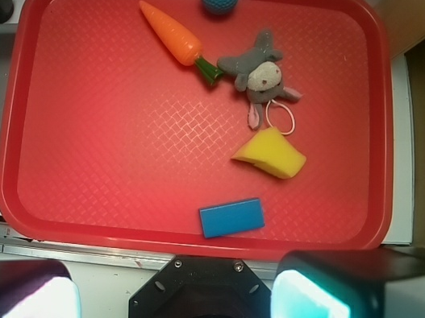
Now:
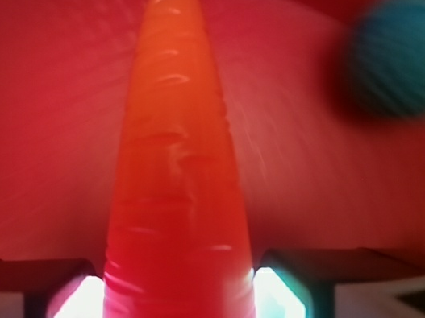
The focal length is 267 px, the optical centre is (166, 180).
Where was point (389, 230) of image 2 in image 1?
[249, 49]
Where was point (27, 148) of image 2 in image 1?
[100, 64]
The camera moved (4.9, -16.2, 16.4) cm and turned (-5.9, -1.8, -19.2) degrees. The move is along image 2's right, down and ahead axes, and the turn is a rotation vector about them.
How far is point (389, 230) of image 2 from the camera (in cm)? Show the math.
Match in image 1: (249, 49)
Lens distortion: too large to triangulate
Estimated depth ≈ 11.6 cm
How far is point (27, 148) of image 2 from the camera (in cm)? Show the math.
Match in image 1: (100, 64)
Lens distortion: small
Corrected for the turn = (100, 64) rotated by (5.9, 1.8, 19.2) degrees = (154, 16)
Shift in y = 16 − 148 = -132 px
Pixels from centre = 16 − 180 = -164 px
Depth = (focal length × move down − pixels from centre × move ahead) / shift = (267 × (-16.2) − (-164) × 16.4) / (-132) = (-4325.4 − (-2689.6)) / (-132) = -1635.8 / (-132) = 12.4 cm
